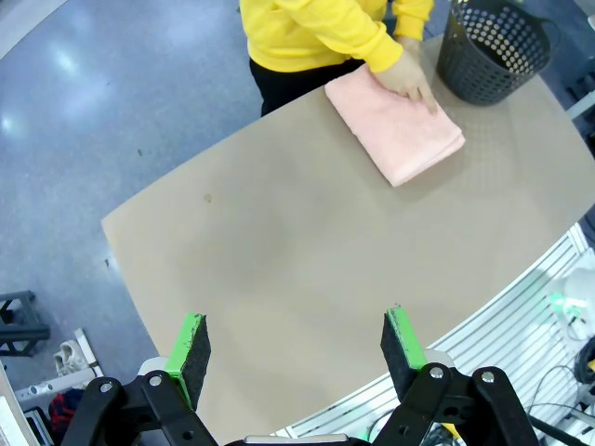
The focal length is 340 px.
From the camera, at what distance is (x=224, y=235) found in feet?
2.236

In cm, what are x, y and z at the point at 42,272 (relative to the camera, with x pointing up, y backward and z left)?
(-26.6, -160.3, 152.4)

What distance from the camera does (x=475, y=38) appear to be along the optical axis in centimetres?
69.1

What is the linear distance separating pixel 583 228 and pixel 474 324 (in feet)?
4.845

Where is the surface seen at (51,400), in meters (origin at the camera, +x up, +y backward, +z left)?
(-0.998, -1.402, 1.426)

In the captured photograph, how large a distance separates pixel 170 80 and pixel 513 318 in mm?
1993

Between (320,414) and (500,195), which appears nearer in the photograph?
(500,195)

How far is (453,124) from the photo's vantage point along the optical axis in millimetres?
631

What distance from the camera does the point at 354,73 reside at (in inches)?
26.88

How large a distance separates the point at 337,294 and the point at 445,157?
38.0 centimetres

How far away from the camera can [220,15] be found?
183.0 cm

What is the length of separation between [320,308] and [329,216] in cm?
18.2

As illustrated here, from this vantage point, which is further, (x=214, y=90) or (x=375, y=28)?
(x=214, y=90)

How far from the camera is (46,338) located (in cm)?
151.4

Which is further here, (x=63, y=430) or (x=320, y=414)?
(x=63, y=430)

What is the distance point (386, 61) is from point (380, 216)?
12.06 inches

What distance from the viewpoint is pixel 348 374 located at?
0.622 meters

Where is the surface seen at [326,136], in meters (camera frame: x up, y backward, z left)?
(0.198, -0.706, -0.064)

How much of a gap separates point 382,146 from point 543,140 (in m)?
0.466

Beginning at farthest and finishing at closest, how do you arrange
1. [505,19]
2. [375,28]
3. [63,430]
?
[63,430]
[505,19]
[375,28]

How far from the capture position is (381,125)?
2.134 feet

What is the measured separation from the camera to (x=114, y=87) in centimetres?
177.9

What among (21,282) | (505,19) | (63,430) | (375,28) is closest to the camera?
(375,28)
